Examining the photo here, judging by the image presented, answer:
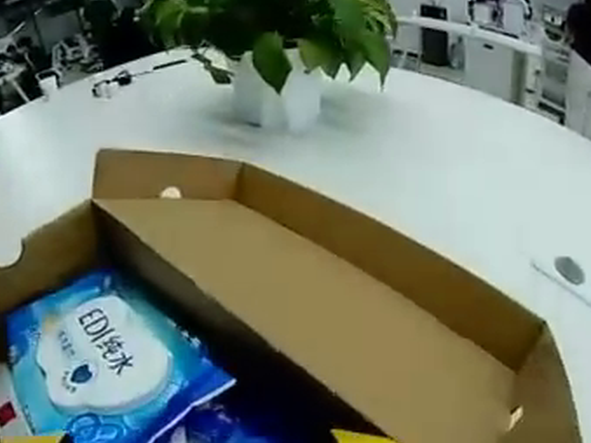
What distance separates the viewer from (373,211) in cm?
37.4

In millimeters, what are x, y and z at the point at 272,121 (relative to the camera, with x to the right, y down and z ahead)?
(-30, -156, 562)

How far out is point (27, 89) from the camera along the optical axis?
151.89 inches

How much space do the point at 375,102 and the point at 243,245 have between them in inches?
20.98

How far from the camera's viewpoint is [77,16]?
15.426 ft

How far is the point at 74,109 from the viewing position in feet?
2.830

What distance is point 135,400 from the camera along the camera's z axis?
0.493ft

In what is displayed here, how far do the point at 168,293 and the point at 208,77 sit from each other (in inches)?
33.20

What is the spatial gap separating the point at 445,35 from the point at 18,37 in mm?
6275

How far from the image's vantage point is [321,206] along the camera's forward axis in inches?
11.91

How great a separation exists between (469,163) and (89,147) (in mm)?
619

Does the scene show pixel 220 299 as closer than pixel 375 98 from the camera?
Yes

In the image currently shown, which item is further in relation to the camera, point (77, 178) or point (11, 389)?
point (77, 178)

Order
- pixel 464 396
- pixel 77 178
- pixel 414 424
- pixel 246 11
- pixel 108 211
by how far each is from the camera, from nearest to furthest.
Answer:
pixel 414 424 → pixel 464 396 → pixel 108 211 → pixel 246 11 → pixel 77 178

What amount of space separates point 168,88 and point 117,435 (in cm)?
89.0

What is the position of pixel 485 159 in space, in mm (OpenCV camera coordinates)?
(284, -97, 486)

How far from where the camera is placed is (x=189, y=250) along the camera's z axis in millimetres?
202

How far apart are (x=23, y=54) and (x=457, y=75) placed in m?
5.850

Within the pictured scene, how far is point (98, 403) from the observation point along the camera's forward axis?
147mm

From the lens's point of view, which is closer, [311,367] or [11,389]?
[311,367]

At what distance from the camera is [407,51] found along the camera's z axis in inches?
168.19

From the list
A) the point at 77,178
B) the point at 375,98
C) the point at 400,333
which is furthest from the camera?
the point at 375,98

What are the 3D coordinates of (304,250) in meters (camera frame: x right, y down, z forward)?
(0.007, 0.021, 0.278)
